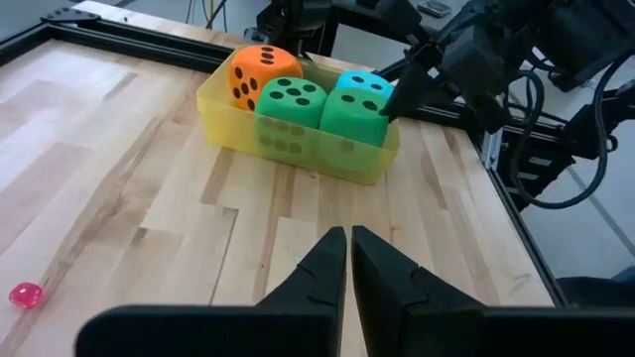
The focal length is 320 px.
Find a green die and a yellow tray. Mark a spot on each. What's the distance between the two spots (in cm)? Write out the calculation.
Green die: at (351, 120), depth ~ 37.6 cm
Yellow tray: at (308, 148), depth ~ 39.8 cm
Difference across the image ~ 6.0 cm
Depth difference = 39.8 - 37.6 = 2.2 cm
Distance = sqrt(difference across the image**2 + depth difference**2) = sqrt(6.0**2 + 2.2**2) = 6.4 cm
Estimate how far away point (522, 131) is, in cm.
61.2
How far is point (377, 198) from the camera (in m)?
0.42
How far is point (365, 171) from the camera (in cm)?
41.0
